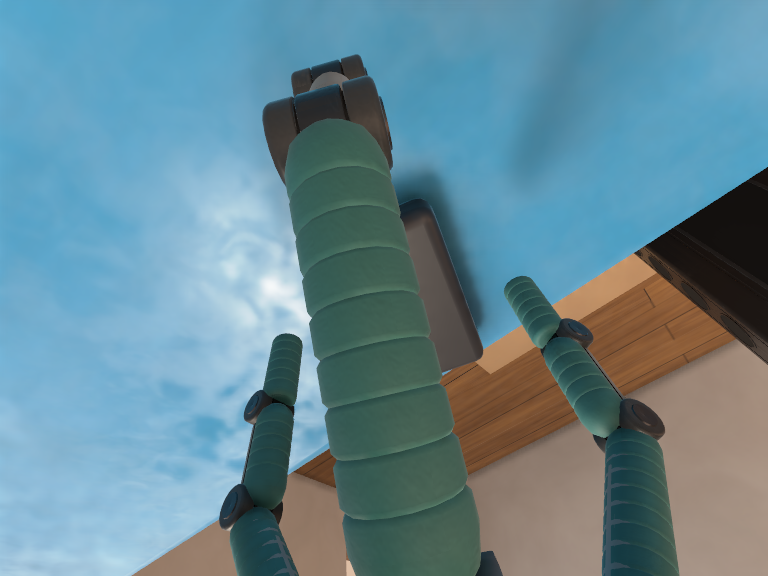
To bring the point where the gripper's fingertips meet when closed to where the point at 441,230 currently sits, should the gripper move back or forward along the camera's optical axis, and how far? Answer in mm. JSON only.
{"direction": "forward", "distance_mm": 51}

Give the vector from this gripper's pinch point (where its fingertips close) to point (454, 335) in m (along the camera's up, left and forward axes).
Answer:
(-0.045, -0.046, 0.071)

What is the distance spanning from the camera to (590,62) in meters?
0.180

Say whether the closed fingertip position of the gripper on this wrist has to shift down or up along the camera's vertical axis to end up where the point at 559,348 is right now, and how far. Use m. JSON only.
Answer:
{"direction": "down", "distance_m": 0.038}

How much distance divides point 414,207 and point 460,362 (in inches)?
4.77

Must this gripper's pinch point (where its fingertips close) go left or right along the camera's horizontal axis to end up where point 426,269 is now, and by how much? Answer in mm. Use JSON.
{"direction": "right", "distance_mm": 23}

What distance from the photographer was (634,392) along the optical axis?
1619 mm

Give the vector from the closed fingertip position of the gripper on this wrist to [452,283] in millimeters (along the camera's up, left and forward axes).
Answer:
(-11, -40, 46)

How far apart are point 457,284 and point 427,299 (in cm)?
2.0

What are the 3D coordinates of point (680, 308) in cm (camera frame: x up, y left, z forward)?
(-7.3, -106.1, 134.1)

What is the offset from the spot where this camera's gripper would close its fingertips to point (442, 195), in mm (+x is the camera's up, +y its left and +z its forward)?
(39, -33, 38)

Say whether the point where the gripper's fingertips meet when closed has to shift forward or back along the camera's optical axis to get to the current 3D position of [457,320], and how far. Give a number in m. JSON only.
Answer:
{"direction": "forward", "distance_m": 0.063}

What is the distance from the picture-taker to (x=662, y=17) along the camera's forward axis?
0.171 m

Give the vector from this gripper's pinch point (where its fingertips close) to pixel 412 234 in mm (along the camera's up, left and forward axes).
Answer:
(15, -14, 22)

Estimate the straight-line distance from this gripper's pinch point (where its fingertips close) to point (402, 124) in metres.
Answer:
0.070

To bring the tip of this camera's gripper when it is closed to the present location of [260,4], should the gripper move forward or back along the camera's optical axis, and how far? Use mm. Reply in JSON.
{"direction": "back", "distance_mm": 21}

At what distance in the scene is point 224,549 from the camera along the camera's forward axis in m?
1.329

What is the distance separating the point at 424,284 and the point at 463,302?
0.032 meters

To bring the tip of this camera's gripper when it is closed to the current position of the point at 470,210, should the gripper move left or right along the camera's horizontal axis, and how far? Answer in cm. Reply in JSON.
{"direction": "right", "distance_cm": 5.0}

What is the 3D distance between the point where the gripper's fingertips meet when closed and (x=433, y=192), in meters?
0.061
